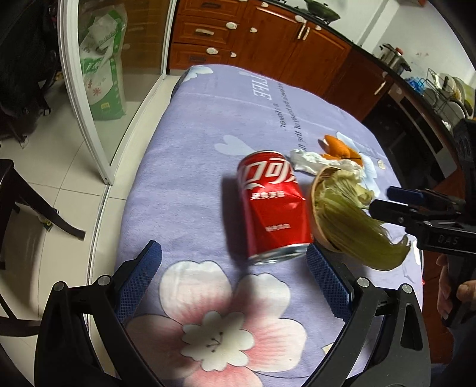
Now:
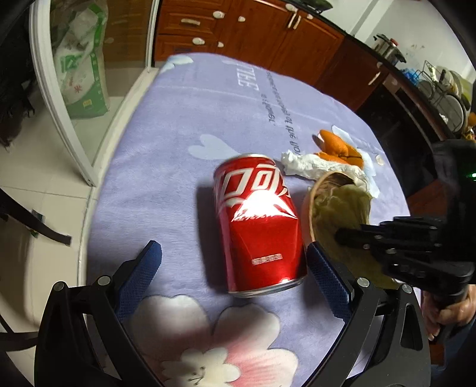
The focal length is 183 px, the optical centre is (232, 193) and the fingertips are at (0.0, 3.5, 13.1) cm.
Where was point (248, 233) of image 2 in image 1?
[263, 208]
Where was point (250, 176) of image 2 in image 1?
[265, 166]
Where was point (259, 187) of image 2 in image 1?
[271, 174]
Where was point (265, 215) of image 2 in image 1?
[277, 195]
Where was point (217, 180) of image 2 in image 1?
[239, 171]
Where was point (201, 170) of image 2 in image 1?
[225, 163]
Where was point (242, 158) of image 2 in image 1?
[258, 153]
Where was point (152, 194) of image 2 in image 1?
[185, 179]
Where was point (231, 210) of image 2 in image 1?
[250, 191]
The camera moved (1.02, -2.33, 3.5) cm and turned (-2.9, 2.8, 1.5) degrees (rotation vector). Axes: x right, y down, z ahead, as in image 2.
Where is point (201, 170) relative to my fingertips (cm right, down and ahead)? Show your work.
Match in image 1: (225, 163)
Lens distortion: small
With the camera's turn undone = (225, 163) rotated by (2.9, -2.8, -1.5) degrees = (215, 154)
Shift in y = 154 − 170 = -16 px
Pixels from centre = 154 − 193 = -39 px
Depth = (focal length × move down − pixels from centre × move ahead) / shift = (183 × (-2.33) − (-39) × 3.5) / (-16) = (-426.39 − (-136.5)) / (-16) = -289.89 / (-16) = 18.1 cm
Right of the camera = (x − centre x) × depth / focal length = (201 − 232) × 18.1 / 183 = -3.1 cm
Down from the camera = (y − centre y) × depth / focal length = (170 − 193) × 18.1 / 183 = -2.3 cm
Offset = (right, down, depth) − fingertips = (-3.1, -2.3, 18.1) − (0.0, 3.5, 13.1) = (-3.1, -5.8, 5.0) cm
Would closing now pinch that exact spot? no
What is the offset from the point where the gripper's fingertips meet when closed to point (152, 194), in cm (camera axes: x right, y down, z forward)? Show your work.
Match in image 1: (185, 179)
Lens distortion: too large to triangulate
Depth by eye ≈ 14.7 cm
Right of the camera ≈ -6.9 cm
Down from the camera ≈ 0.1 cm
Offset = (right, down, depth) − fingertips = (-6.9, 0.1, 14.7) − (0.0, 3.5, 13.1) = (-6.9, -3.4, 1.6) cm
Would closing now pinch that exact spot? no
